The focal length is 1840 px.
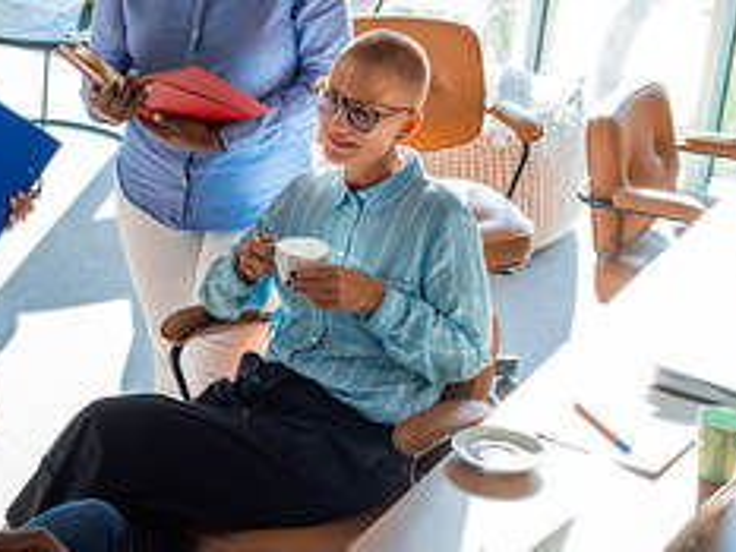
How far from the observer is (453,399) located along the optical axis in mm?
2829

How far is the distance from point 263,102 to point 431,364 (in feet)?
2.37

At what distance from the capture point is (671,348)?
112 inches

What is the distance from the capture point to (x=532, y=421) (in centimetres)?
260

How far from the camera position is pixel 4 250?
209 inches

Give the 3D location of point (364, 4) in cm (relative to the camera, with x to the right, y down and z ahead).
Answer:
(-1, -95, 648)

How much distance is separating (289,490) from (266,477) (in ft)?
0.13

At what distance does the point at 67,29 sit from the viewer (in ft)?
19.9

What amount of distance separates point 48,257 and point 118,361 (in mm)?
822

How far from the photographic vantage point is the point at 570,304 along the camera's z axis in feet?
17.1

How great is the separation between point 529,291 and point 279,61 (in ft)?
7.10

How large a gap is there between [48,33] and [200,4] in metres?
2.94

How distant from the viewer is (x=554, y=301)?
524 cm

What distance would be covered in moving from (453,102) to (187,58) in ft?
4.48

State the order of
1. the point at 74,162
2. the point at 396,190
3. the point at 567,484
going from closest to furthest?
the point at 567,484
the point at 396,190
the point at 74,162

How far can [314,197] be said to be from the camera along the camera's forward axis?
2968 millimetres

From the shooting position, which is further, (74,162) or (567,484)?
(74,162)

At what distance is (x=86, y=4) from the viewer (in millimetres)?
6003

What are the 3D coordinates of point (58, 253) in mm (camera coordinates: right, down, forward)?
(-905, -65, 5322)

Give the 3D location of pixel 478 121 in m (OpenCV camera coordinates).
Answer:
(0.27, -0.38, 4.52)

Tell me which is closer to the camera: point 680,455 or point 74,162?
point 680,455

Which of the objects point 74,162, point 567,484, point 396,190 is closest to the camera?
point 567,484

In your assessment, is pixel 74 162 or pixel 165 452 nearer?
pixel 165 452
